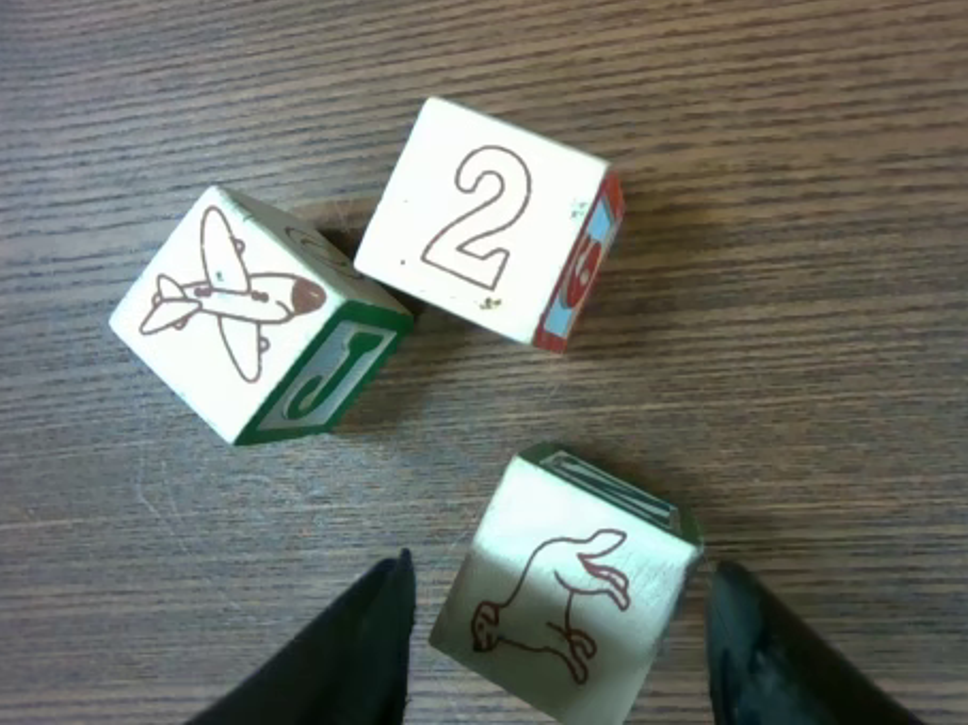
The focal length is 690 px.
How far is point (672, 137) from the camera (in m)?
0.128
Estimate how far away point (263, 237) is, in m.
0.106
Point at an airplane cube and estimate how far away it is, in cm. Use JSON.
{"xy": [252, 318], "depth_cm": 10.5}
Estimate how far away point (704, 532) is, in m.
0.121
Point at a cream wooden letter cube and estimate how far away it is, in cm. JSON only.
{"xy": [559, 606], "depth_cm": 8.2}
